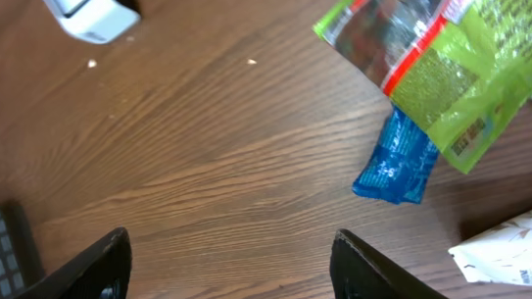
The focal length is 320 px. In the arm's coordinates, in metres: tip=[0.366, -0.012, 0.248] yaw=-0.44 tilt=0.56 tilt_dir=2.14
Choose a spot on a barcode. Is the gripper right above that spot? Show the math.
Barcode: at (477, 126)
Where the gripper would land: (349, 132)
Offset right in the picture ~ 0.094 m
Offset up in the picture ~ 0.020 m
Picture right, in the arm's axes = (cos(yaw), sin(yaw)) = (cos(-0.44), sin(-0.44)) = (0.905, -0.426)
Picture up, in the arm's axes = (-sin(yaw), cos(yaw)) = (0.426, 0.905)
Move = offset right * picture right + offset up * picture up = 0.094 * (0.905, -0.426) + 0.020 * (0.426, 0.905) = (0.094, -0.022) m
New position = tip + move = (0.366, -0.012) + (0.094, -0.022) = (0.460, -0.034) m
Length of the move = sqrt(0.094**2 + (-0.022)**2) = 0.097 m
Lined up (within 0.02 m)? 0.097 >= 0.02, so no
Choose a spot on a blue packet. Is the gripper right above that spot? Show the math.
Blue packet: at (392, 179)
Where the gripper would land: (349, 132)
Offset right in the picture ~ 0.042 m
Offset up in the picture ~ -0.035 m
Picture right, in the arm's axes = (cos(yaw), sin(yaw)) = (cos(-0.44), sin(-0.44)) = (0.905, -0.426)
Picture up, in the arm's axes = (-sin(yaw), cos(yaw)) = (0.426, 0.905)
Move = offset right * picture right + offset up * picture up = 0.042 * (0.905, -0.426) + (-0.035) * (0.426, 0.905) = (0.023, -0.050) m
New position = tip + move = (0.366, -0.012) + (0.023, -0.050) = (0.389, -0.062) m
Length of the move = sqrt(0.023**2 + (-0.050)**2) = 0.055 m
Lined up (within 0.02 m)? 0.055 >= 0.02, so no
